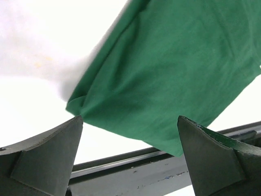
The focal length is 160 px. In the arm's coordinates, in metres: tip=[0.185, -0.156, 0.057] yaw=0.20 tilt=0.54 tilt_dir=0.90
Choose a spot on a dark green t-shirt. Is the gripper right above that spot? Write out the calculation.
Dark green t-shirt: at (171, 77)
Spot straight below the gripper: (112, 97)
Error right in the picture ≈ 0.078 m
Error up in the picture ≈ 0.013 m
Picture right, in the arm's axes = (cos(yaw), sin(yaw)) = (cos(0.20), sin(0.20)) = (0.980, 0.199)
Picture up, in the arm's axes = (-sin(yaw), cos(yaw)) = (-0.199, 0.980)
Move = error right · picture right + error up · picture up = 0.078 · (0.980, 0.199) + 0.013 · (-0.199, 0.980) = (0.074, 0.028) m
Target = tip + move = (0.185, -0.156) + (0.074, 0.028) = (0.259, -0.128) m
Distance to move = √(0.074² + 0.028²) = 0.079 m
Lined up (within 0.02 m)? 0.079 ≥ 0.02, so no
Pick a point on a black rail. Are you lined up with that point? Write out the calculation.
Black rail: at (122, 175)
Spot straight below the gripper: (112, 97)
Error right in the picture ≈ 0.009 m
Error up in the picture ≈ -0.156 m
Picture right, in the arm's axes = (cos(yaw), sin(yaw)) = (cos(0.20), sin(0.20)) = (0.980, 0.199)
Picture up, in the arm's axes = (-sin(yaw), cos(yaw)) = (-0.199, 0.980)
Move = error right · picture right + error up · picture up = 0.009 · (0.980, 0.199) + (-0.156) · (-0.199, 0.980) = (0.040, -0.151) m
Target = tip + move = (0.185, -0.156) + (0.040, -0.151) = (0.225, -0.307) m
Distance to move = √(0.040² + (-0.151)²) = 0.156 m
Lined up (within 0.02 m)? 0.156 ≥ 0.02, so no
